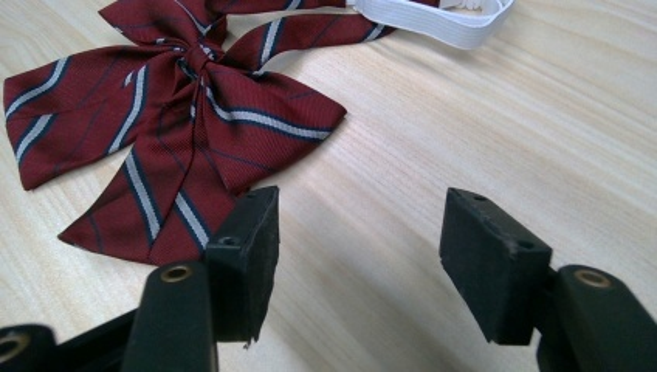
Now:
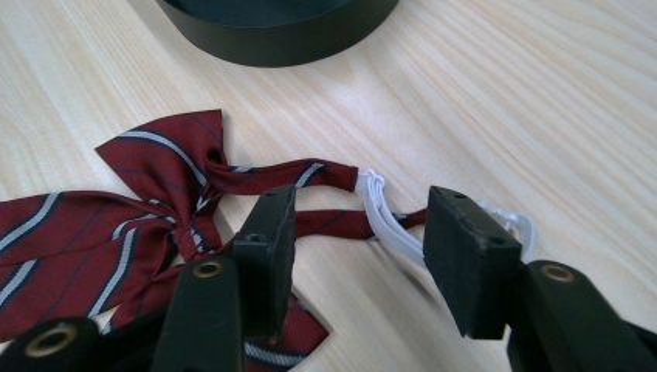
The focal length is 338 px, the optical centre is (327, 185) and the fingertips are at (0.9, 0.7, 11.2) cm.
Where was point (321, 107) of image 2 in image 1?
out of view
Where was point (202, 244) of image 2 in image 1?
[211, 52]
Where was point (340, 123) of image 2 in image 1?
out of view
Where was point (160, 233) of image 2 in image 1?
[170, 64]
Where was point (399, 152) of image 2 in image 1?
out of view
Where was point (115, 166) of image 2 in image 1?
[117, 23]
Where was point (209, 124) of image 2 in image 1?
out of view
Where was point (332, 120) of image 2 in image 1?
out of view
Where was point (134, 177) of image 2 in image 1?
[136, 28]
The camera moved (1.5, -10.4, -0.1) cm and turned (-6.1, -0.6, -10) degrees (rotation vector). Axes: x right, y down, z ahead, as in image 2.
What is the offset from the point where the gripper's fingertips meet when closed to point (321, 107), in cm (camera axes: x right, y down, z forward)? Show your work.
Match in image 1: out of view, so can't triangulate
Depth ≈ 17.2 cm
Right of the camera = (x − centre x) × depth / focal length = (321 − 327) × 17.2 / 338 = -0.3 cm
Down from the camera = (y − centre y) × depth / focal length = (107 − 185) × 17.2 / 338 = -4.0 cm
Offset = (right, down, depth) − fingertips = (-0.3, -4.0, 17.2) − (0.9, 0.7, 11.2) = (-1.2, -4.7, 6.0) cm
Between the fingers? no
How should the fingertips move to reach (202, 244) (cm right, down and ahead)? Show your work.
Match in image 1: (211, 52)
Lens distortion: small
Corrected for the turn = (211, 52) rotated by (6.1, 0.6, 10) degrees = (238, -10)
Parallax in y = -10 − 244 = -254 px
Pixels from centre = -10 − 185 = -195 px
Depth = (focal length × move down − pixels from centre × move ahead) / parallax = (338 × (-10.4) − (-195) × (-0.1)) / (-254) = (-3515.2 − 19.5) / (-254) = -3534.7 / (-254) = 13.9 cm
Right of the camera = (x − centre x) × depth / focal length = (202 − 327) × 13.9 / 338 = -5.1 cm
Down from the camera = (y − centre y) × depth / focal length = (244 − 185) × 13.9 / 338 = 2.4 cm
Offset = (right, down, depth) − fingertips = (-5.1, 2.4, 13.9) − (0.9, 0.7, 11.2) = (-6.0, 1.7, 2.7) cm
Between the fingers? no
